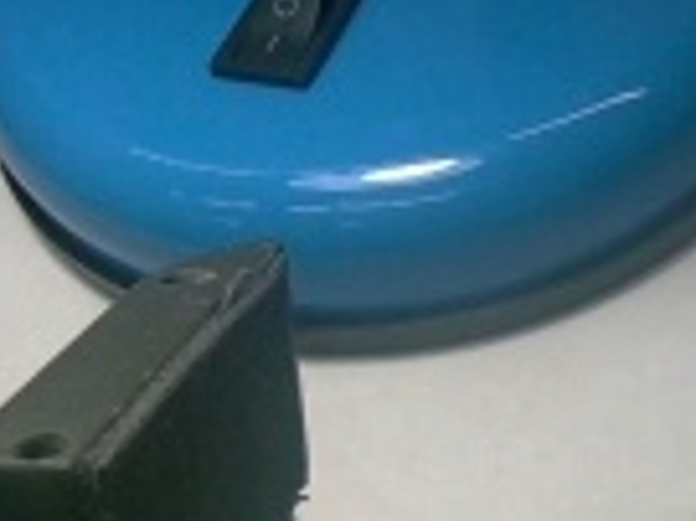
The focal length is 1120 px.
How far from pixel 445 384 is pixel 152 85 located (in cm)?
6.0

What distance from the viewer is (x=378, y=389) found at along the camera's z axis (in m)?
0.157

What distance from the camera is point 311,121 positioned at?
0.158 meters

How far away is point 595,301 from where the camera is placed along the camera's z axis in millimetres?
156

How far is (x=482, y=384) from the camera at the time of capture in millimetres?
153

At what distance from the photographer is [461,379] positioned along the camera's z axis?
0.155 metres

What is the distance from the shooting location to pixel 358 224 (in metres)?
0.151

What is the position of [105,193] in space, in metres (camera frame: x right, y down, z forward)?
(-0.032, -0.009, 0.166)

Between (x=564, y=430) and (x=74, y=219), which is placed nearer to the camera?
(x=564, y=430)

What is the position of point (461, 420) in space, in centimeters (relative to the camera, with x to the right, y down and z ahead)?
(1.5, 2.1, 15.1)

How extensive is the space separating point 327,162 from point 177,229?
2.3cm

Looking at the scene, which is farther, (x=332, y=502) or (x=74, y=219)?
(x=74, y=219)

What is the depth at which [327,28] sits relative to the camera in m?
0.166

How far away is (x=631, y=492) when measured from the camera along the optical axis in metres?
0.137

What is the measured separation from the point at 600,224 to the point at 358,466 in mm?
46

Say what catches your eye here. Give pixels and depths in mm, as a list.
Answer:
- black rocker switch [296,23]: 168 mm
